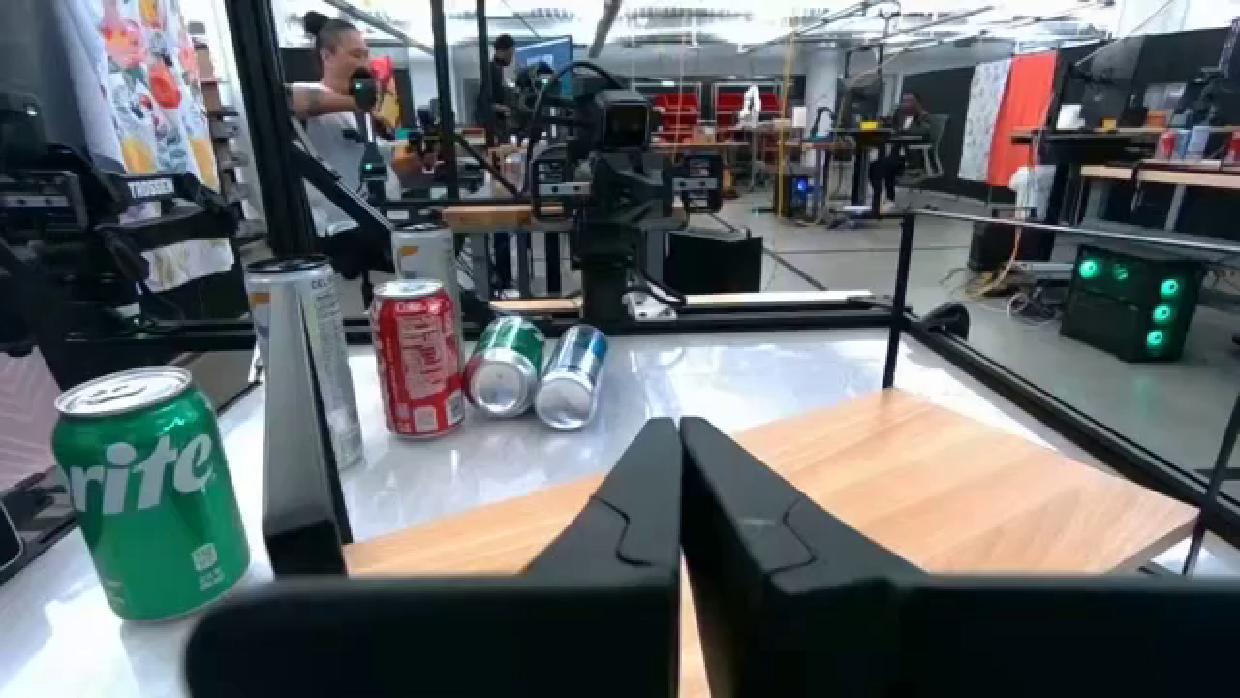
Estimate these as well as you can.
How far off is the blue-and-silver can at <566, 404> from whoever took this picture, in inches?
Approximately 21.0 inches.
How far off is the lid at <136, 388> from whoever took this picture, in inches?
Approximately 12.6 inches.
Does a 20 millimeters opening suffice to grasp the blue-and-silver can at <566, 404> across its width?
No
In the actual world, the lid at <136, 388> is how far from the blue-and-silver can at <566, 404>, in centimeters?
Best guess: 29.8 centimeters.
